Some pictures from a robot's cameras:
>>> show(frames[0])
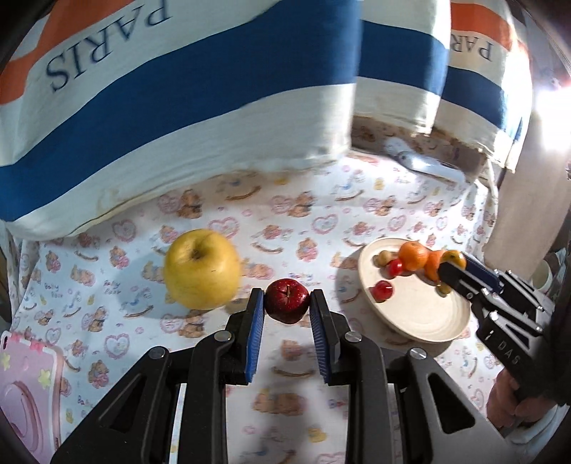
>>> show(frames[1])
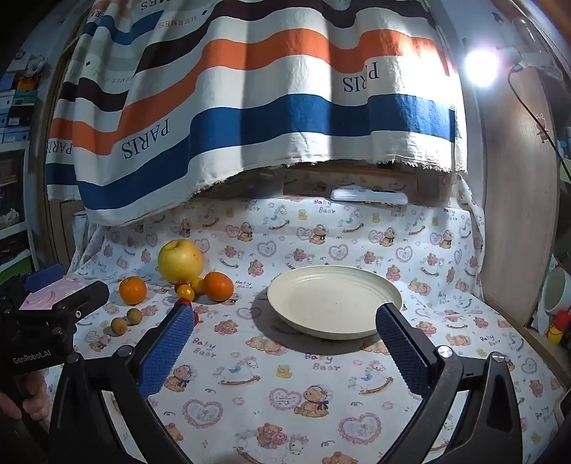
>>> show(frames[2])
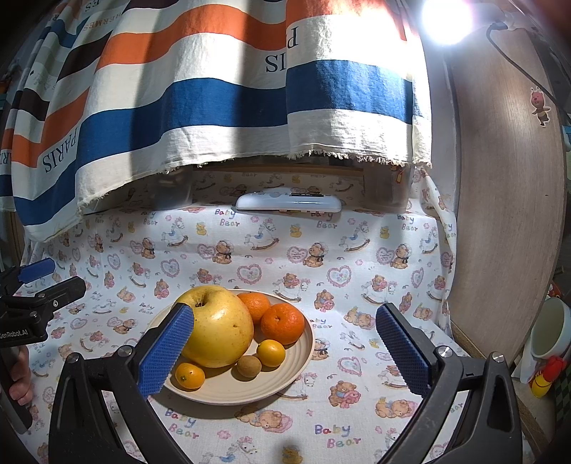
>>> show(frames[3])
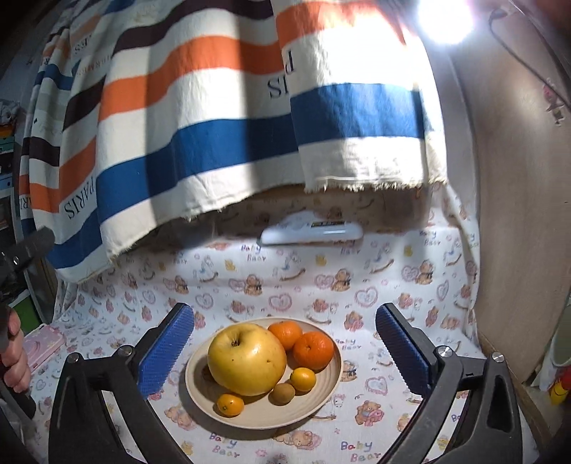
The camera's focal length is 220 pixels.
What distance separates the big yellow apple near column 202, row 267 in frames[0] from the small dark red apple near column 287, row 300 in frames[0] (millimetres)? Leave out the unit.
106
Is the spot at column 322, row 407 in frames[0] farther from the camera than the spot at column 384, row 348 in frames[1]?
No
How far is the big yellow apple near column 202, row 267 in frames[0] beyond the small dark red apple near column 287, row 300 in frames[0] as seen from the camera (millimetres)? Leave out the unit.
73
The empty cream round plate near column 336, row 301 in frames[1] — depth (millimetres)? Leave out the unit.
311
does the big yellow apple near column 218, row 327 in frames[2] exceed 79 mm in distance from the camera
Yes
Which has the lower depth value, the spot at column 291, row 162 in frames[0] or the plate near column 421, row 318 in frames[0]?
spot at column 291, row 162 in frames[0]
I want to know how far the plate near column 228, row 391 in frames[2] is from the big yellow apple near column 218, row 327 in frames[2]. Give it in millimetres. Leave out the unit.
67
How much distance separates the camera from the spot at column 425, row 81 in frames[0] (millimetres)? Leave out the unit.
133
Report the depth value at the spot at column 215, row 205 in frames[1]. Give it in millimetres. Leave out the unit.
393
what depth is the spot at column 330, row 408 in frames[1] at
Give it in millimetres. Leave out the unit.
144
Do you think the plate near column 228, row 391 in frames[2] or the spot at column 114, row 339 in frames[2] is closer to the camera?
plate near column 228, row 391 in frames[2]
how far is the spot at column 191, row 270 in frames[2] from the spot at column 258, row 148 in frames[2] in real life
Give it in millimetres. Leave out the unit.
213
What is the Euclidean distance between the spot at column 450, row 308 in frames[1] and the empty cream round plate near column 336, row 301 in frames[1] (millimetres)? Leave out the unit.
242
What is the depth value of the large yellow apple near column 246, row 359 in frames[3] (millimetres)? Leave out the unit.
187
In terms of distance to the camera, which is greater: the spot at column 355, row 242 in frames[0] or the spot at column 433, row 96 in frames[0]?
spot at column 355, row 242 in frames[0]
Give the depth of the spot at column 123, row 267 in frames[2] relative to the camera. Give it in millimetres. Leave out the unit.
313
